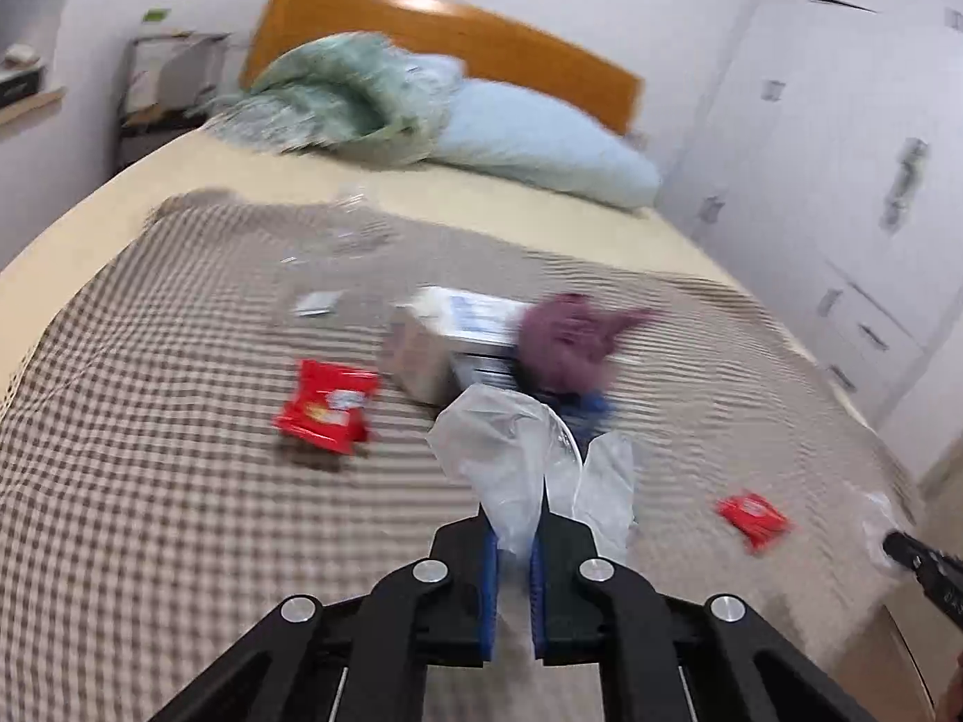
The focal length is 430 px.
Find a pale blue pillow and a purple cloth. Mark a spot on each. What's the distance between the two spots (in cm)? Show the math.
Pale blue pillow: at (502, 130), depth ≈ 104.7 cm
Purple cloth: at (564, 343), depth ≈ 28.8 cm
Offset in the image plane ≈ 68.4 cm
Depth offset = 104.7 - 28.8 = 75.9 cm
Distance = sqrt(offset in the image plane^2 + depth offset^2) = sqrt(68.4^2 + 75.9^2) = 102.2 cm
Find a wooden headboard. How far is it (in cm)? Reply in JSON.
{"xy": [499, 48], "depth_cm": 135.7}
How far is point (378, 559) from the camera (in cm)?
23.1
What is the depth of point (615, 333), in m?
0.29
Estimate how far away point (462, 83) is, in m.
1.03
